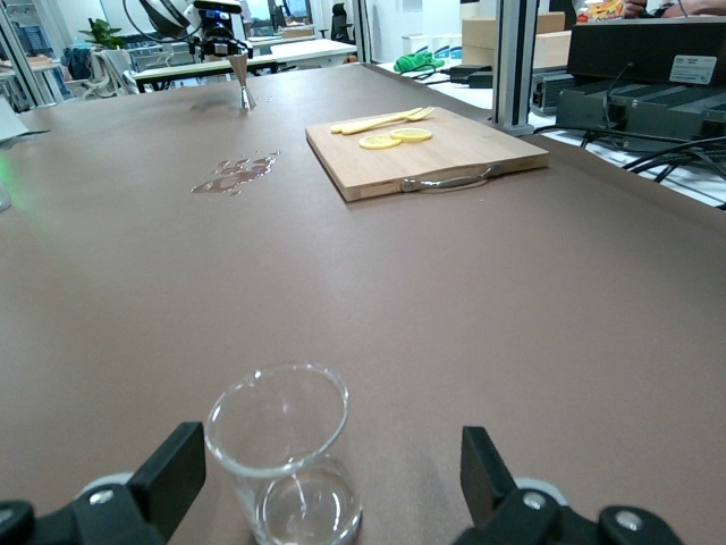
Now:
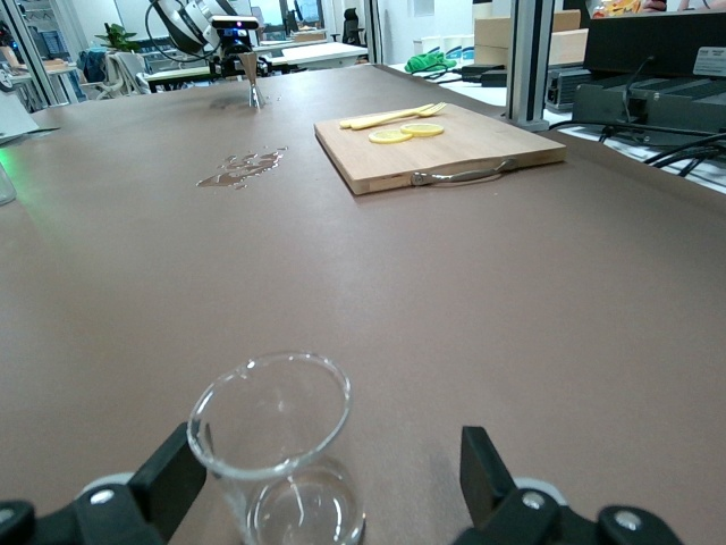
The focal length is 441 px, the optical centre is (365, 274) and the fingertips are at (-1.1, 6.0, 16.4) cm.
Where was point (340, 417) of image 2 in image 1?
[340, 420]
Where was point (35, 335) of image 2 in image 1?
[38, 345]
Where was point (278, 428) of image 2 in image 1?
[283, 431]
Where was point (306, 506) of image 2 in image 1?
[308, 500]
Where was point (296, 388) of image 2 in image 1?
[299, 395]
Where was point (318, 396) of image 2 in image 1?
[319, 402]
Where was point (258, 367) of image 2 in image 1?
[264, 376]
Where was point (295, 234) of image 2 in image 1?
[290, 241]
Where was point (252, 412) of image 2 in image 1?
[259, 416]
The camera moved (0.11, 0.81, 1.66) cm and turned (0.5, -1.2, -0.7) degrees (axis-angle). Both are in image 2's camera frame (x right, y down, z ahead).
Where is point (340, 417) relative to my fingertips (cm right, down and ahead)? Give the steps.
In image 1: (340, 420)
Lens distortion: small
Corrected for the turn = (340, 420) rotated by (-0.5, 1.2, 0.7) degrees = (347, 424)
Disparity in x = 347 - 340 = 7 px, too small to triangulate
Estimated depth: about 19.2 cm
Right of the camera = (x - centre x) * depth / focal length = (340 - 365) * 19.2 / 441 = -1.1 cm
Down from the camera = (y - centre y) * depth / focal length = (417 - 274) * 19.2 / 441 = 6.2 cm
Offset = (right, down, depth) - fingertips = (-1.1, 6.2, 19.2) - (-1.1, 6.0, 16.4) = (0.0, 0.2, 2.8) cm
Between the fingers? no
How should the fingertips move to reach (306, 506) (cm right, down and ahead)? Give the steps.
In image 1: (308, 500)
Lens distortion: small
Corrected for the turn = (308, 500) rotated by (-0.5, 1.2, 0.7) degrees = (314, 504)
Disparity in x = 314 - 306 = 8 px, too small to triangulate
Estimated depth: about 16.2 cm
Right of the camera = (x - centre x) * depth / focal length = (306 - 365) * 16.2 / 441 = -2.2 cm
Down from the camera = (y - centre y) * depth / focal length = (506 - 274) * 16.2 / 441 = 8.5 cm
Offset = (right, down, depth) - fingertips = (-2.2, 8.5, 16.2) - (-1.1, 6.0, 16.4) = (-1.1, 2.5, -0.2) cm
Between the fingers? no
